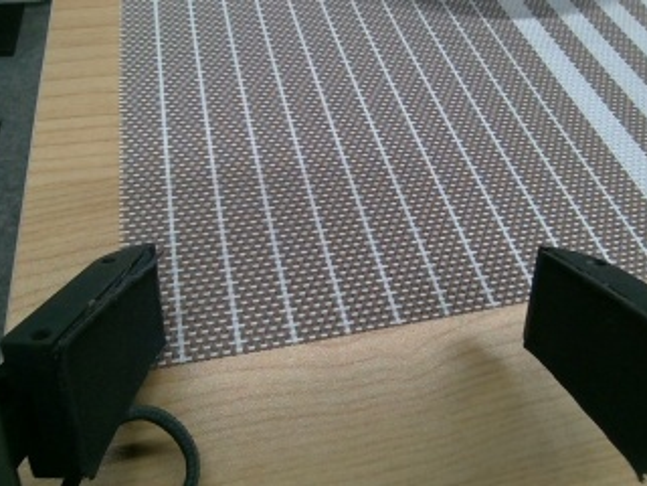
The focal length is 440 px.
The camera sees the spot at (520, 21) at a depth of 0.182 m.
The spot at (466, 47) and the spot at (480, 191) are 0.069 m apart.
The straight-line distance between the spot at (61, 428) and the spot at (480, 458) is 0.082 m.
